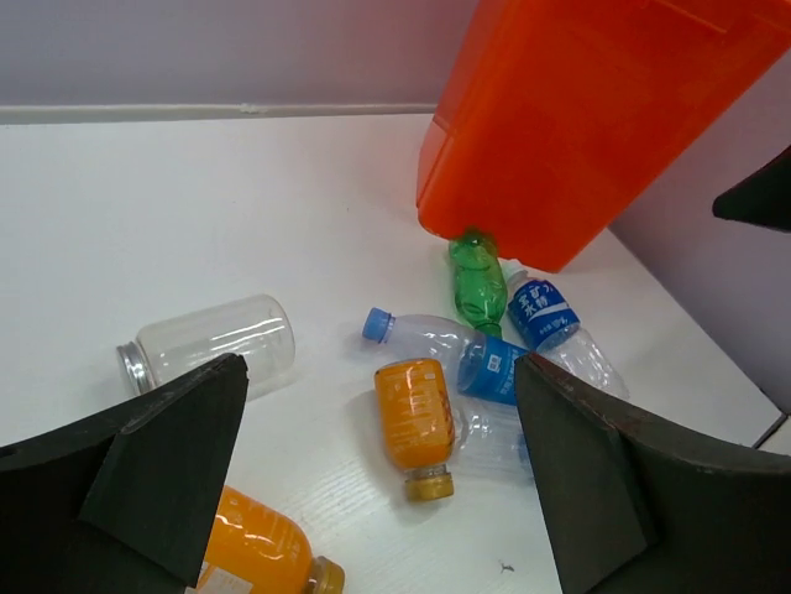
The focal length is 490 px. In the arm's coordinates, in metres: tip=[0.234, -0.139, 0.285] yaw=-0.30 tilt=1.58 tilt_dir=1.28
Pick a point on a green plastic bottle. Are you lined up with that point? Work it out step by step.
Green plastic bottle: pixel (478, 284)
Spot straight below the gripper: (276, 536)
Offset right in the image ≈ 0.184 m
Offset up in the image ≈ 0.284 m
Image right, in the arm's axes = (cos(yaw), sin(yaw)) = (cos(-0.30), sin(-0.30)) = (0.955, -0.296)
Image up, in the arm's axes = (-sin(yaw), cos(yaw)) = (0.296, 0.955)
Move = offset right * image right + offset up * image up = 0.184 * (0.955, -0.296) + 0.284 * (0.296, 0.955) = (0.260, 0.217) m
Target = tip + move = (0.234, -0.139) + (0.260, 0.217) = (0.494, 0.078) m
Length of the move = sqrt(0.260^2 + 0.217^2) = 0.339 m
Lined up (within 0.02 m)? 0.339 >= 0.02, so no
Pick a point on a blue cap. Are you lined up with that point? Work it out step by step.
Blue cap: pixel (375, 331)
Spot straight below the gripper: (276, 536)
Offset right in the image ≈ 0.067 m
Offset up in the image ≈ 0.194 m
Image right, in the arm's axes = (cos(yaw), sin(yaw)) = (cos(-0.30), sin(-0.30)) = (0.955, -0.296)
Image up, in the arm's axes = (-sin(yaw), cos(yaw)) = (0.296, 0.955)
Move = offset right * image right + offset up * image up = 0.067 * (0.955, -0.296) + 0.194 * (0.296, 0.955) = (0.121, 0.165) m
Target = tip + move = (0.234, -0.139) + (0.121, 0.165) = (0.355, 0.026) m
Length of the move = sqrt(0.121^2 + 0.165^2) = 0.205 m
Lined up (within 0.02 m)? 0.205 >= 0.02, so no
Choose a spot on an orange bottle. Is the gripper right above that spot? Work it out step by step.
Orange bottle: pixel (418, 432)
Spot straight below the gripper: (276, 536)
Offset right in the image ≈ 0.102 m
Offset up in the image ≈ 0.089 m
Image right, in the arm's axes = (cos(yaw), sin(yaw)) = (cos(-0.30), sin(-0.30)) = (0.955, -0.296)
Image up, in the arm's axes = (-sin(yaw), cos(yaw)) = (0.296, 0.955)
Move = offset right * image right + offset up * image up = 0.102 * (0.955, -0.296) + 0.089 * (0.296, 0.955) = (0.124, 0.055) m
Target = tip + move = (0.234, -0.139) + (0.124, 0.055) = (0.358, -0.084) m
Length of the move = sqrt(0.124^2 + 0.055^2) = 0.136 m
Lined up (within 0.02 m)? 0.136 >= 0.02, so no
